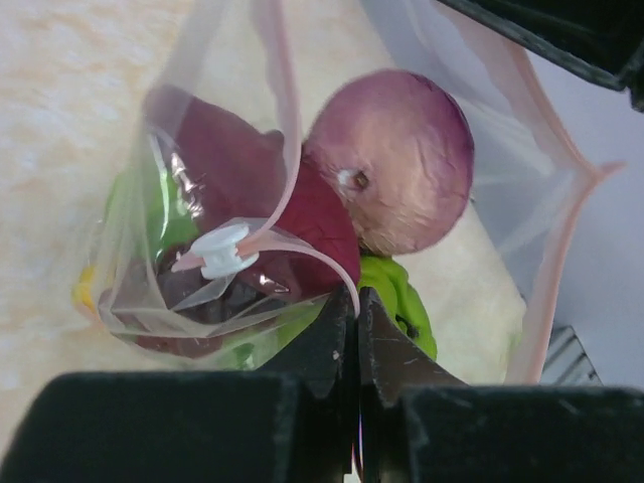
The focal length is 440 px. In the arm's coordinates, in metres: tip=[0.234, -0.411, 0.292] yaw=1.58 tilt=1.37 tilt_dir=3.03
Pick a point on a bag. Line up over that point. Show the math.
Bag: at (224, 249)
Spot straight below the gripper: (180, 392)
Gap right in the picture ~ -0.049 m, after correcting for the viewing angle (in raw pixels, the point is right of the landing spot)
Gap up in the picture ~ 0.000 m
Picture right, in the arm's axes = (cos(yaw), sin(yaw)) = (cos(1.58), sin(1.58)) = (-0.009, 1.000)
Picture up, in the arm's axes = (-sin(yaw), cos(yaw)) = (-1.000, -0.009)
Move = gap right * picture right + gap up * picture up = -0.049 * (-0.009, 1.000) + 0.000 * (-1.000, -0.009) = (0.000, -0.049) m
Target = tip + move = (0.234, -0.411) + (0.000, -0.049) = (0.234, -0.460) m
Distance to move = sqrt(0.000**2 + (-0.049)**2) = 0.049 m
Lined up before moving (within 0.02 m)? 0.049 >= 0.02, so no
